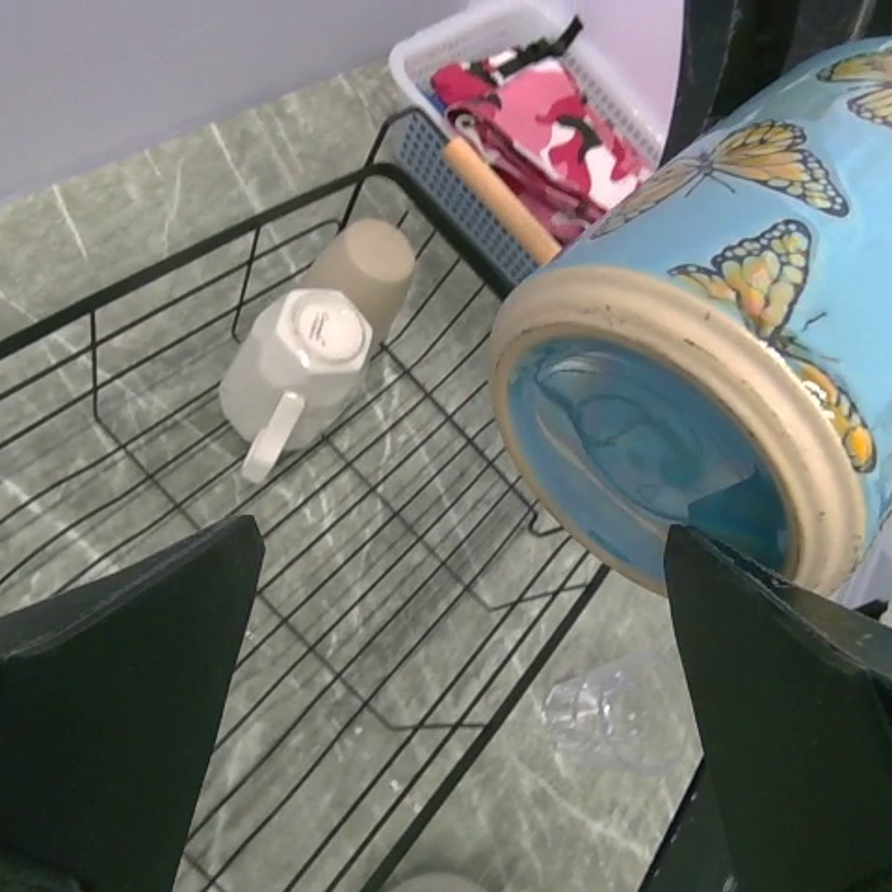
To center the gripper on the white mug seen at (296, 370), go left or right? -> left
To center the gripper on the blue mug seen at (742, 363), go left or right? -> right
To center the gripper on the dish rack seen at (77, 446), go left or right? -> left
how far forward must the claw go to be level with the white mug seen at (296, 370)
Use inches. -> about 9.3 in
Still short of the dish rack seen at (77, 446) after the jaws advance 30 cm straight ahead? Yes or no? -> no
